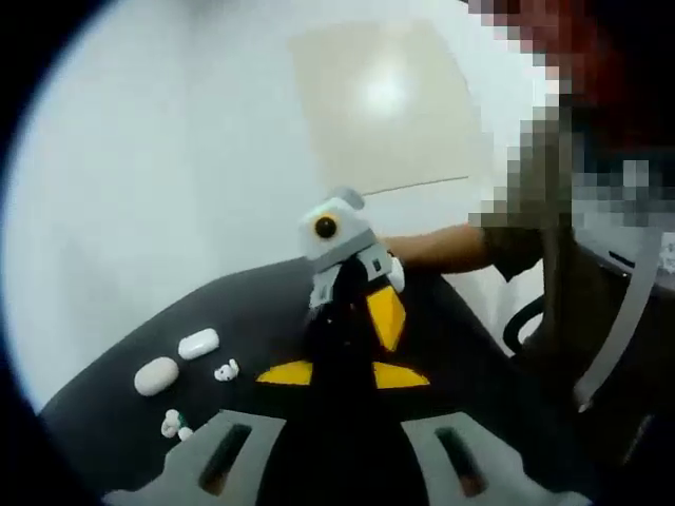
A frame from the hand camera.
Which sits in front relative to the camera, point x=258, y=222 or point x=206, y=305?
=> It's point x=206, y=305.
Estimate the distance between the camera and point x=249, y=134.
=> Approximately 27 in.
Is point x=354, y=200 out past 4 in from the camera? (yes/no)
=> Yes
What distance separates point x=283, y=163 from the camera?
=> It's 28 in away.
I need to know: is point x=269, y=125 over 10 in from the camera? (yes/no)
=> Yes
Estimate how far from the lens point x=436, y=202 is.
=> About 28 in.
Could you tell me how far apart point x=269, y=125 and point x=249, y=134 really are?
=> About 3 in.
